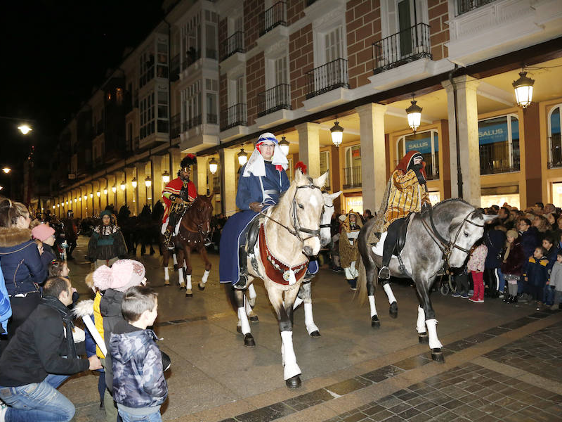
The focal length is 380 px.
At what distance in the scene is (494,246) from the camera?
8.22m

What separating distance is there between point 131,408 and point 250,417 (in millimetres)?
1420

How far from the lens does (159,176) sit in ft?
92.8

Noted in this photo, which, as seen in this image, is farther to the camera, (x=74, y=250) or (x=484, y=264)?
(x=74, y=250)

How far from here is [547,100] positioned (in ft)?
47.9

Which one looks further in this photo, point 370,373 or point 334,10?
point 334,10

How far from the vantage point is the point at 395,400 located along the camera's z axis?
12.6 feet

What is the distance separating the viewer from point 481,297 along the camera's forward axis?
793 cm

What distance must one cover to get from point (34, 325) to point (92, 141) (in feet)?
151

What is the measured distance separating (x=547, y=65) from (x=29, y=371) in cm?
1382

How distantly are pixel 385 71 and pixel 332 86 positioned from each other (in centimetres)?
254

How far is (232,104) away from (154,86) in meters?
8.73

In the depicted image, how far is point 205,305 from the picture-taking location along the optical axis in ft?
27.1

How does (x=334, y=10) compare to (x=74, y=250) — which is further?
(x=74, y=250)

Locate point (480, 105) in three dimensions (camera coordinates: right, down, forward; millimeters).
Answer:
(7981, -4219, 14921)

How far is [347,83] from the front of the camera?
1447 centimetres

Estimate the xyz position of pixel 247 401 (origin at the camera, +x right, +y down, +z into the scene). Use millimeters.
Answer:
(-340, 1953, 3927)

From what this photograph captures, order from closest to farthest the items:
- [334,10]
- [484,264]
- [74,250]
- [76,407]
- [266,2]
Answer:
1. [76,407]
2. [484,264]
3. [334,10]
4. [266,2]
5. [74,250]

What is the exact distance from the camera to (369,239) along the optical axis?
6.49 metres

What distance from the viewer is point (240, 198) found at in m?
5.45

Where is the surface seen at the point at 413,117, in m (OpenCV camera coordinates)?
(4.03, -2.85, 11.44)

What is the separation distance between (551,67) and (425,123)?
7093 millimetres

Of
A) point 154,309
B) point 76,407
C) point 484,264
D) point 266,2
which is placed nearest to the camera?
point 154,309
